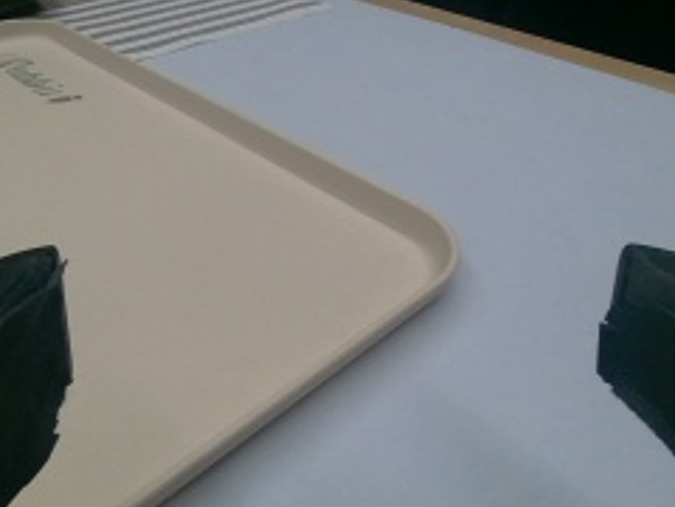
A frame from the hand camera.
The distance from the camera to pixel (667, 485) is 182 millimeters.
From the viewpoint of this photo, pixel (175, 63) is 400 millimeters away.
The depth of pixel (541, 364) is 215 millimeters.
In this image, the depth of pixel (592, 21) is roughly 1367 millimeters.
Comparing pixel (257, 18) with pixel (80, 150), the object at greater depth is pixel (257, 18).
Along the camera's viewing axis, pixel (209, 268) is 234 millimeters out.
